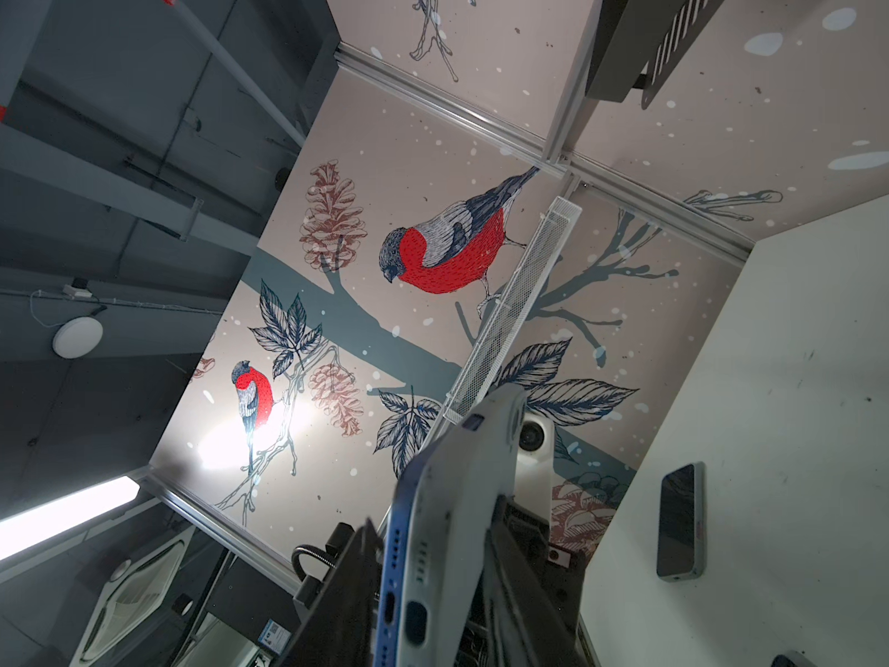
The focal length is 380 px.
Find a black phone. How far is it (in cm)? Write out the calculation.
Location: (681, 536)
Endpoints: (659, 521), (704, 521)
Span in the image = 704 - 659 = 45 px
Real span ~ 6.4 cm
Depth = focal length * real span / span in the image = 380 * 6.4 / 45 = 54.0 cm
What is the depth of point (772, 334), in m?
0.542
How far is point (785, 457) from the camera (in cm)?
42.9
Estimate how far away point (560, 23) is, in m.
0.526
